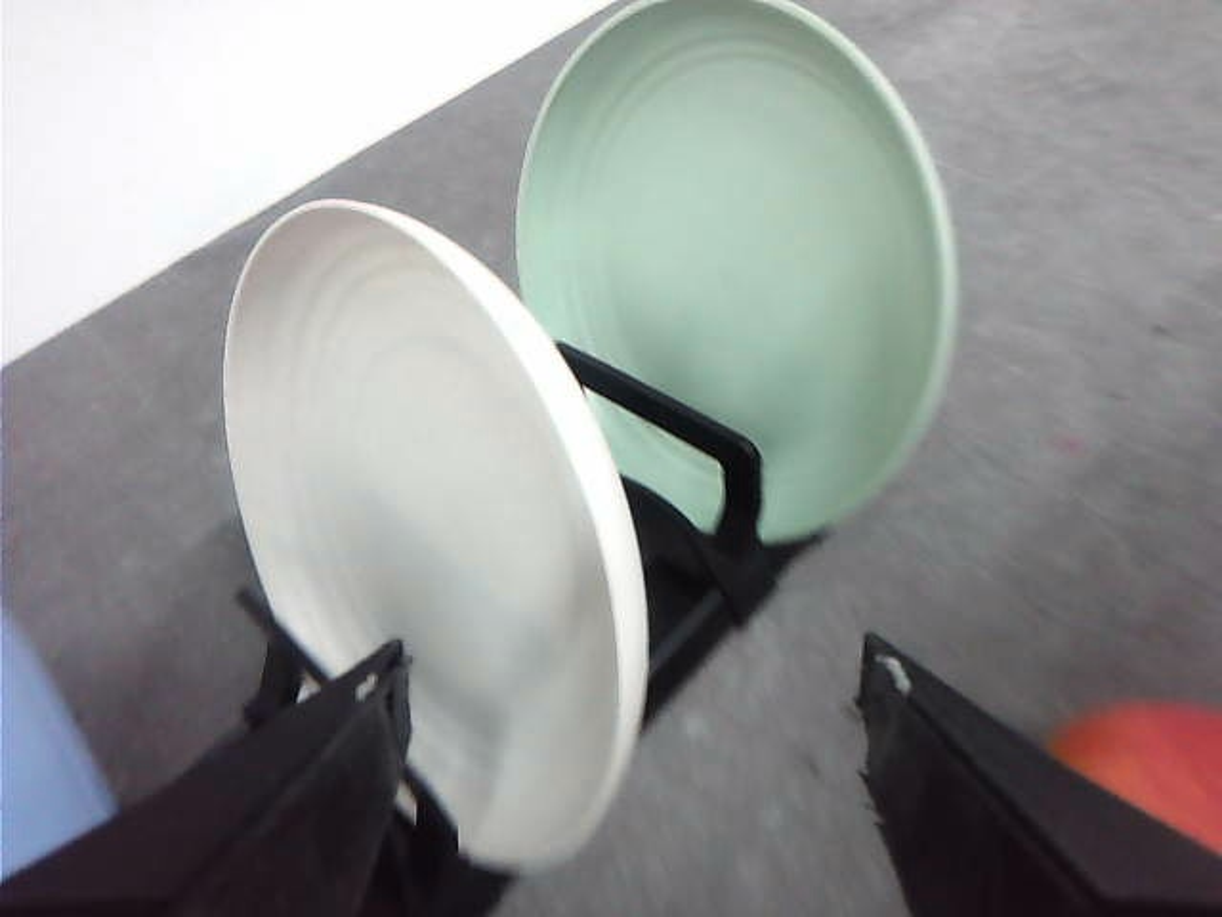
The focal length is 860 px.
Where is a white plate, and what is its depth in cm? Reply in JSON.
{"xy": [430, 495], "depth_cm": 29.1}
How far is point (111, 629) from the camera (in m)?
0.392
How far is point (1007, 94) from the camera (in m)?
0.585
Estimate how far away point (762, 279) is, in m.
0.339
